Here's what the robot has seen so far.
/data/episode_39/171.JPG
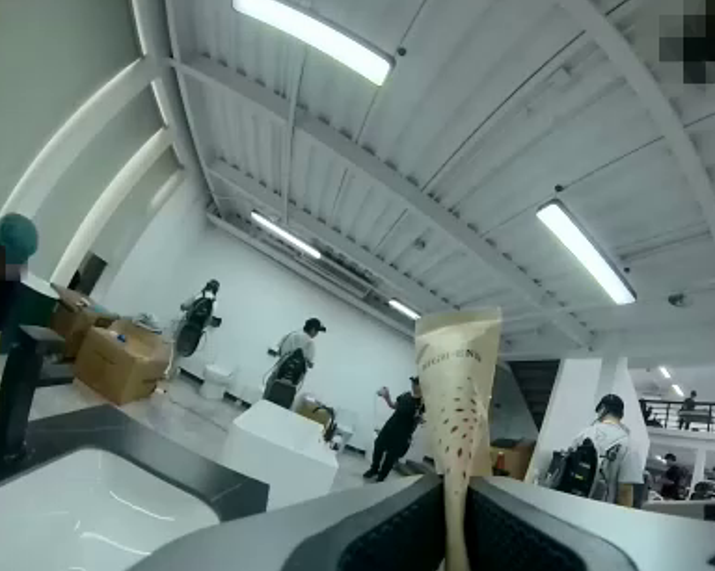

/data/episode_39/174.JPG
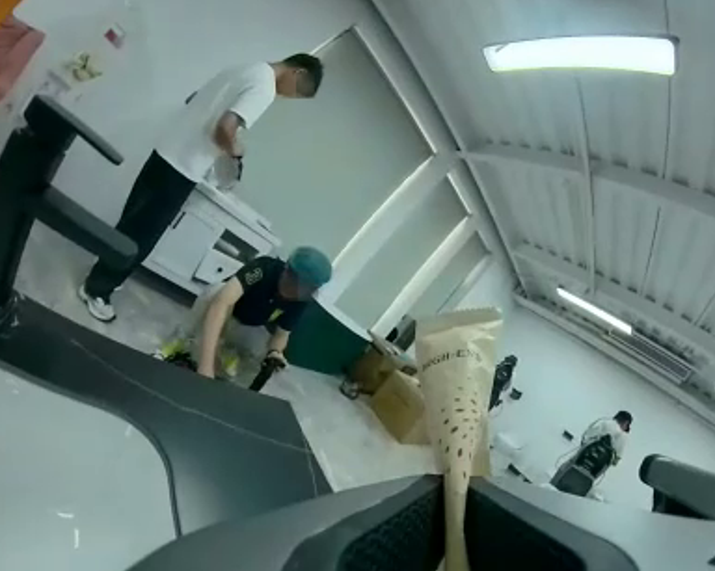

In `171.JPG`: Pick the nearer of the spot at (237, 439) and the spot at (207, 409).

the spot at (237, 439)

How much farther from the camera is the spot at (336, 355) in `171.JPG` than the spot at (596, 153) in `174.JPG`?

373 cm

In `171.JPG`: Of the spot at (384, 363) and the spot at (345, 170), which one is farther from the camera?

the spot at (384, 363)

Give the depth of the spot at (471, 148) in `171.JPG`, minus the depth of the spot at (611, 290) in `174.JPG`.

-64 cm

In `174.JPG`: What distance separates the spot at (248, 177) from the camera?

266 cm

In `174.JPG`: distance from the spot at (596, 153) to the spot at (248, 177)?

305 cm

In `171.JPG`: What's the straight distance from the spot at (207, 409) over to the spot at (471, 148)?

443 cm

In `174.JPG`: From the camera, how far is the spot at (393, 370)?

289 cm

